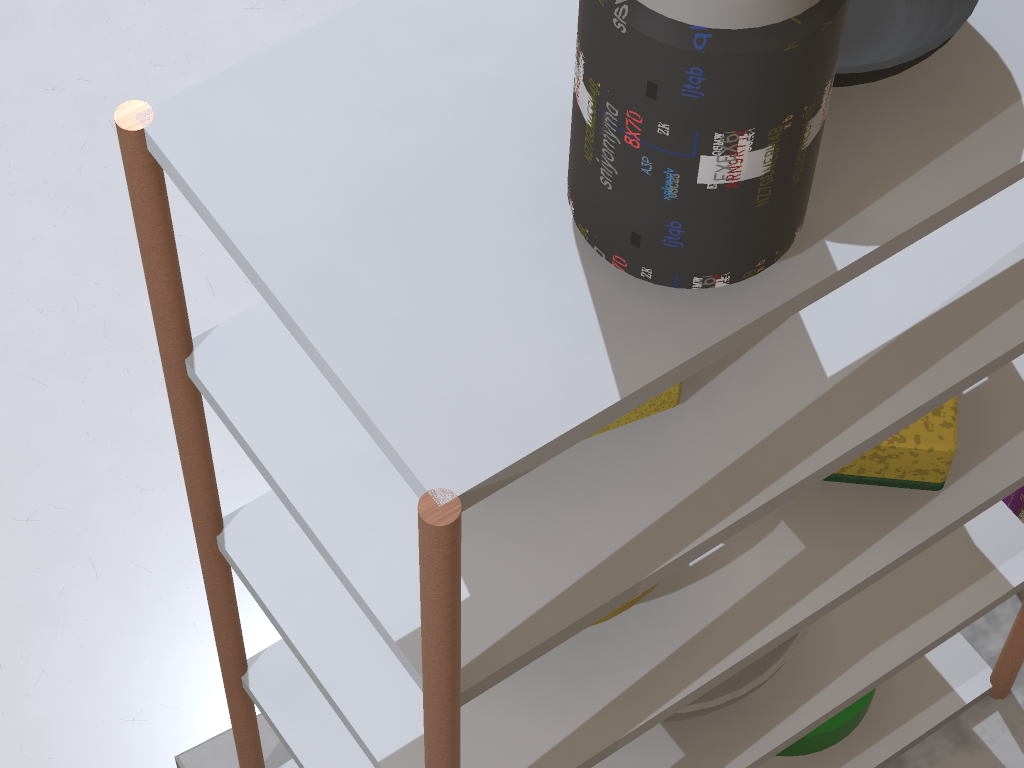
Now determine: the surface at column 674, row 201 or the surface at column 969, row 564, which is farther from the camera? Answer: the surface at column 969, row 564
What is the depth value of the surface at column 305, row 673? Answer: about 1.116 m
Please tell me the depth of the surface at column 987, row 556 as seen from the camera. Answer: about 1.158 m
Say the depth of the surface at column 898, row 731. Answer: about 1.256 m
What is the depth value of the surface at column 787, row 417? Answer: about 0.873 m
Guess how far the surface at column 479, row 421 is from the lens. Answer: about 0.708 m
